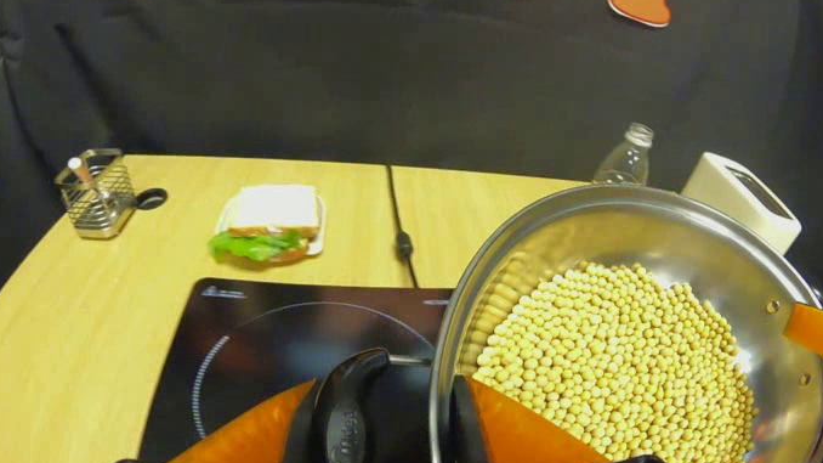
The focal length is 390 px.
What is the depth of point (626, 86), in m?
0.534
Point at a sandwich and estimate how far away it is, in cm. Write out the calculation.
Position in the image: (268, 233)
Edge pixels: (226, 224), (319, 224)
Apparent size = 319 - 226 = 93 px
Real size ≈ 11.4 cm
Depth = focal length × real size / apparent size = 390 × 11.4 / 93 = 47.8 cm
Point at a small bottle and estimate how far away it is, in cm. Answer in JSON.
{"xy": [625, 167], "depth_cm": 36.8}
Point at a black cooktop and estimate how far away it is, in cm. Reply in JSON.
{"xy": [264, 333], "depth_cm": 31.3}
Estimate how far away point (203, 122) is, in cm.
66.1
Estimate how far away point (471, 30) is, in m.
0.536
